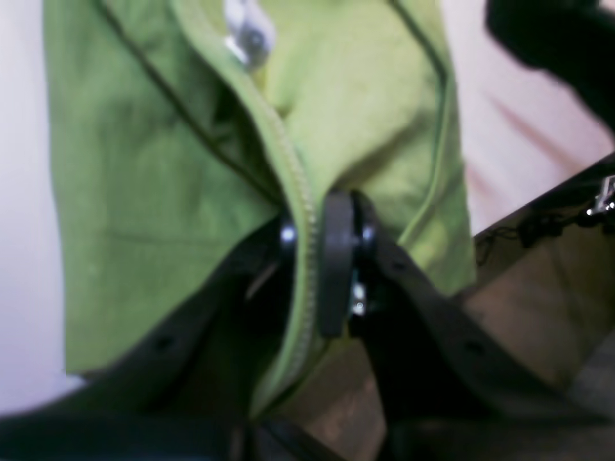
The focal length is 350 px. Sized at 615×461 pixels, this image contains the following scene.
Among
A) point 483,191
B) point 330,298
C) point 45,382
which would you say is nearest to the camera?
point 330,298

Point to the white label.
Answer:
[248,32]

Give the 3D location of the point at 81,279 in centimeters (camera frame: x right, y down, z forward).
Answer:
(-8.4, 1.8, 13.1)

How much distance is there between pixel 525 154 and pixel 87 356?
1.130 ft

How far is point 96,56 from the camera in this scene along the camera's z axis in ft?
0.44

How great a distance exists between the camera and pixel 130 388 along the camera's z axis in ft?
0.18

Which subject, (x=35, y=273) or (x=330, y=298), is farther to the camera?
(x=35, y=273)

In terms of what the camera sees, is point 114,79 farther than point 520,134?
No

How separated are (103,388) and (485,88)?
329 millimetres

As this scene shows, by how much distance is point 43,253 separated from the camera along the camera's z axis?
5.29 inches

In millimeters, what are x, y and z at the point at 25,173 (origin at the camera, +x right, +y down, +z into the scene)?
(-107, -22, 134)

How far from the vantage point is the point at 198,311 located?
7.3 centimetres

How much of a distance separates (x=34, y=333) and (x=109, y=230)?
47 millimetres

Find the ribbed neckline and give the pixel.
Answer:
(302, 193)

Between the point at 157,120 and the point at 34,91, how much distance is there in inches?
1.84

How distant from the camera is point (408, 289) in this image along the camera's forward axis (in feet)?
0.25

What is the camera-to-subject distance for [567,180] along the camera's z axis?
0.33 metres

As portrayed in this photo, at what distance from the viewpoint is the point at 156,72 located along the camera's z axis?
0.14m

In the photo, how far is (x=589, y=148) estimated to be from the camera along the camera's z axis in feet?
1.18
